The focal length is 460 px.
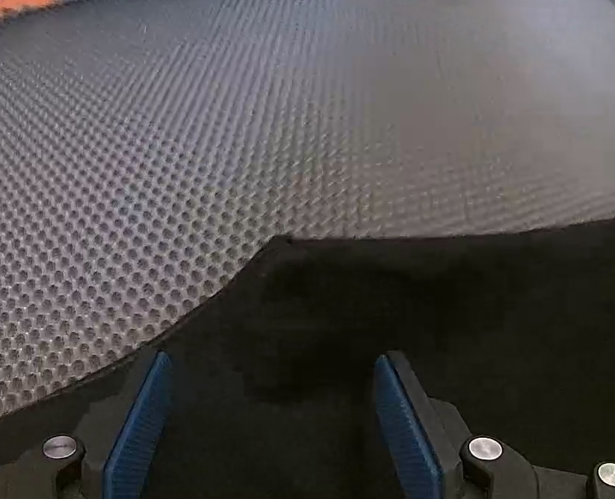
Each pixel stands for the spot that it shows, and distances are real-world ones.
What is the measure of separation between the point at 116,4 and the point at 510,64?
0.270m

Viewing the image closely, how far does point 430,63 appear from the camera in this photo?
257 mm

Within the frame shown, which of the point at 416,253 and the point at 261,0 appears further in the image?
the point at 261,0

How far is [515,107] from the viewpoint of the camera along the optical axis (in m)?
0.245

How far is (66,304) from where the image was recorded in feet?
0.461

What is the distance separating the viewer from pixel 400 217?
7.17 inches

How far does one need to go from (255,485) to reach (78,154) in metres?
0.152

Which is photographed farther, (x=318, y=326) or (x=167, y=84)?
(x=167, y=84)

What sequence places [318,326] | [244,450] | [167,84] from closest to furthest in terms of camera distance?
[244,450] → [318,326] → [167,84]

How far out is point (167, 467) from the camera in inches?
4.24

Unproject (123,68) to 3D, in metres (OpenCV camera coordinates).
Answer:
(-0.096, -0.096, 0.218)

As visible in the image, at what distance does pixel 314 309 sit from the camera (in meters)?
0.138

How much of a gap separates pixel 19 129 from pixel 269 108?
0.402 feet

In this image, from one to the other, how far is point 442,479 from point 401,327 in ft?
0.237

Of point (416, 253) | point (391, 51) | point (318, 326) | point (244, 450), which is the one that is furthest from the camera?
point (391, 51)

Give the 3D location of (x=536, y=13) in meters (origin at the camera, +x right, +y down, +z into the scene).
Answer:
(0.219, -0.216, 0.353)

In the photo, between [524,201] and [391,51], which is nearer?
[524,201]

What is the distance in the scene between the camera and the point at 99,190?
16.9cm

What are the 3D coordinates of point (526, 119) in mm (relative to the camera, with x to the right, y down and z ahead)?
(129, -74, 240)

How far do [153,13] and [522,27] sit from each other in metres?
0.290

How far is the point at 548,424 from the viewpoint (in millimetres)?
129

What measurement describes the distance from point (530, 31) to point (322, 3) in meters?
0.182

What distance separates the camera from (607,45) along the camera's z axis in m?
0.355
